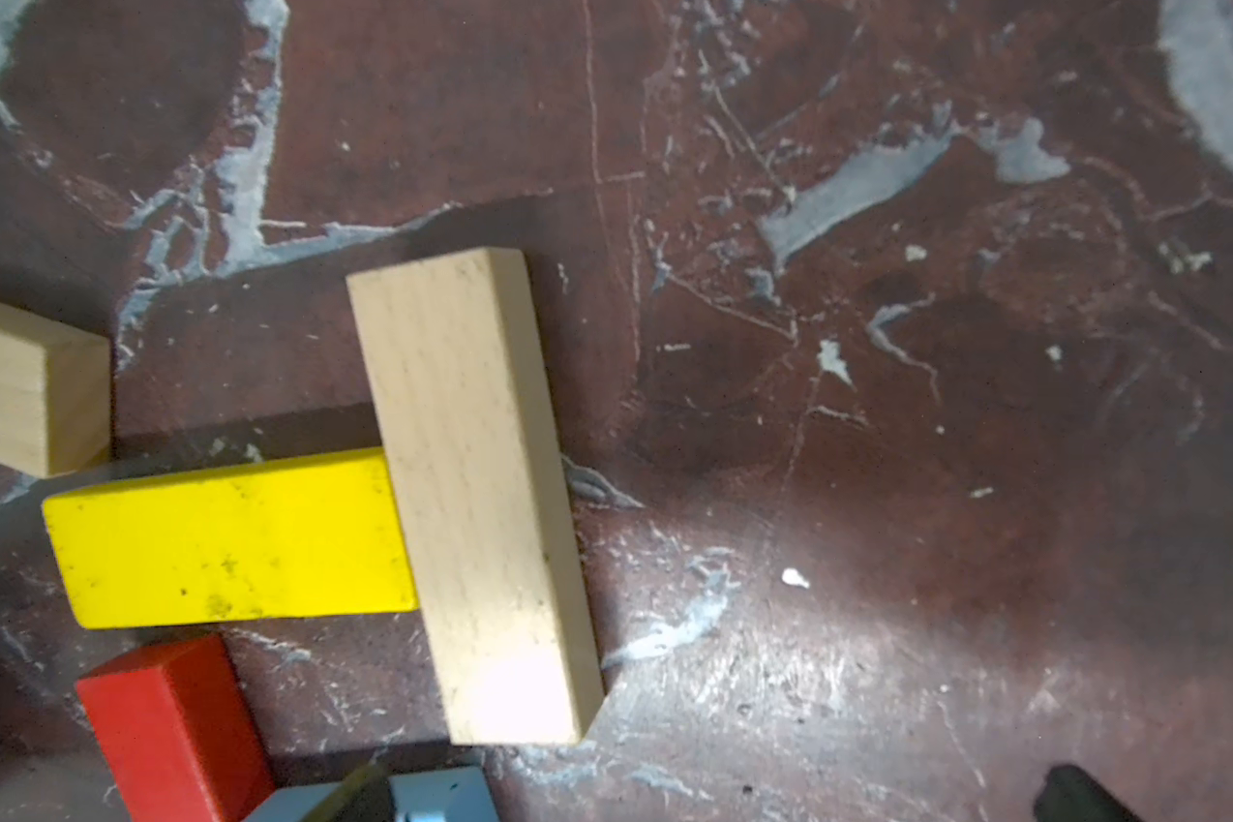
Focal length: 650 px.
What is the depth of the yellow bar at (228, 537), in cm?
13.3
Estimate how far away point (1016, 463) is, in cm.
11.5
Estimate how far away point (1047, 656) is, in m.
0.121
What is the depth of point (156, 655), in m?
0.154
